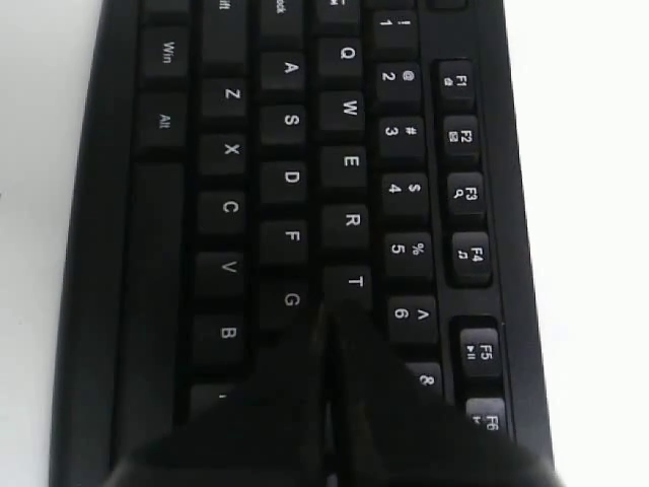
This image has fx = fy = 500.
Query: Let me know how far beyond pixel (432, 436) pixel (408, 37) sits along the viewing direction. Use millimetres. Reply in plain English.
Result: It's 107 mm deeper.
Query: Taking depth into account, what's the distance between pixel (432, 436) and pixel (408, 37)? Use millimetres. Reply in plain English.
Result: Roughly 140 mm in a straight line.
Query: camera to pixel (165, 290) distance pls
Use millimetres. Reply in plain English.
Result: Around 150 mm.
